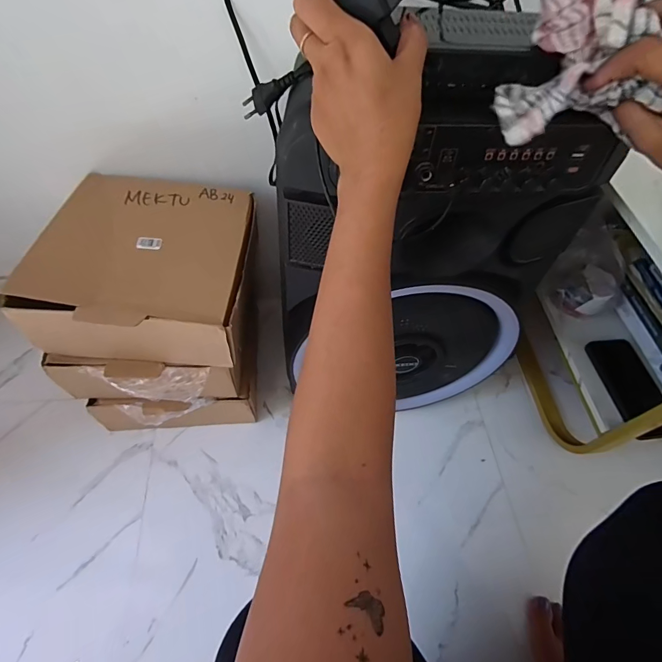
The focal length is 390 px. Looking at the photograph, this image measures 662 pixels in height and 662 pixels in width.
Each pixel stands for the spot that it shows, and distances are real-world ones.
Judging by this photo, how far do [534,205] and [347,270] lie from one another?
0.756 ft

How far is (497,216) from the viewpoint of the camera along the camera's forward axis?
1.326 ft

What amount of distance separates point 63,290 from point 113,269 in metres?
0.064

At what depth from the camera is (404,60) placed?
10.83 inches

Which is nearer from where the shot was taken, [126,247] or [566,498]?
[126,247]

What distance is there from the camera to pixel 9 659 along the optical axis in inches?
19.08

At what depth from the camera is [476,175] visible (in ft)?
1.143

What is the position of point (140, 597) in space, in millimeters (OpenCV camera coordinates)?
(-268, 375, 540)

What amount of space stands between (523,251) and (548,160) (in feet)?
0.411

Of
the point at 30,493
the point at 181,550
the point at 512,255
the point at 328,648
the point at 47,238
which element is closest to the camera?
the point at 328,648

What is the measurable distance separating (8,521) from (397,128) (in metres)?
0.811

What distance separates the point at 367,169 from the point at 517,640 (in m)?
0.657

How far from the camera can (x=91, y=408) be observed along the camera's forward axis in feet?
2.000

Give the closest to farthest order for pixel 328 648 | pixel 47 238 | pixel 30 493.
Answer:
pixel 328 648 < pixel 47 238 < pixel 30 493

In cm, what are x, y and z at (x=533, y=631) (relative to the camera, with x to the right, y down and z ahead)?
(28.6, 42.7, 55.4)

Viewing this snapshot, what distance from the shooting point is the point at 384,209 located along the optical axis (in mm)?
275

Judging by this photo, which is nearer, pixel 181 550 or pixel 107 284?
pixel 107 284

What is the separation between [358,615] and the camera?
19.6 centimetres

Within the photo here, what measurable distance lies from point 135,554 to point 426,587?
43.6 centimetres

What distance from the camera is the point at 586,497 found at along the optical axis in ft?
2.204

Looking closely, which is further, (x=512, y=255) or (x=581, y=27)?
(x=512, y=255)

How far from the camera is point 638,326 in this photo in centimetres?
67.5

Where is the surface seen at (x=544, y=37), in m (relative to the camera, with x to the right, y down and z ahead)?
(0.160, -0.221, 0.303)
